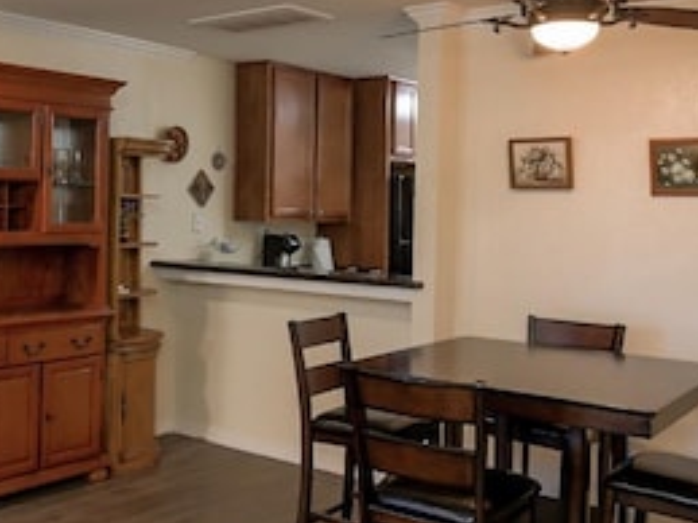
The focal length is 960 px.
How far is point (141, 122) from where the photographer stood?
5.61m

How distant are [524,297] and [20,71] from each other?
2560mm

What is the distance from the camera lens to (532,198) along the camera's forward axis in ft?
14.4

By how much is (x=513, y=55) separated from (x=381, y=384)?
7.36ft

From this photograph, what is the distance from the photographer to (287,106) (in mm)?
6183

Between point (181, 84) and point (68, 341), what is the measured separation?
1.92m

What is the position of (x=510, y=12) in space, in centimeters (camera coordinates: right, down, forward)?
(73, -113, 437)

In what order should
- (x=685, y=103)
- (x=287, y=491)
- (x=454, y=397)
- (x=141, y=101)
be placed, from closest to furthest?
(x=454, y=397), (x=685, y=103), (x=287, y=491), (x=141, y=101)

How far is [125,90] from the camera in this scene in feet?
18.0

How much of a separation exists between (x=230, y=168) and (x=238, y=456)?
75.5 inches

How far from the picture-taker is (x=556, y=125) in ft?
14.1

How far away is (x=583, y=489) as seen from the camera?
2.92 meters

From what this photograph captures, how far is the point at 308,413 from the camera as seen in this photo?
375cm

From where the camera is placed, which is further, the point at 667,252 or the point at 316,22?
the point at 316,22

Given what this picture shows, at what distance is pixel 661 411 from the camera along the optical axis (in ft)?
8.87

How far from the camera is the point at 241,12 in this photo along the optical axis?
464 cm

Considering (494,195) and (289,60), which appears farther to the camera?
(289,60)

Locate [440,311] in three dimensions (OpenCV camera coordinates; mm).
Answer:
(433, 237, 4553)

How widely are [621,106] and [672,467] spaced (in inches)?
67.6

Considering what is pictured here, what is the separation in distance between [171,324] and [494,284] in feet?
7.03

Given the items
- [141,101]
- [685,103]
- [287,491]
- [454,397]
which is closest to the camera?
[454,397]

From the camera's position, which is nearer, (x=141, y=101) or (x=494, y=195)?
(x=494, y=195)

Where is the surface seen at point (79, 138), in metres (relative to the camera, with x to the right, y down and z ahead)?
(-1.36, -0.62, 4.79)
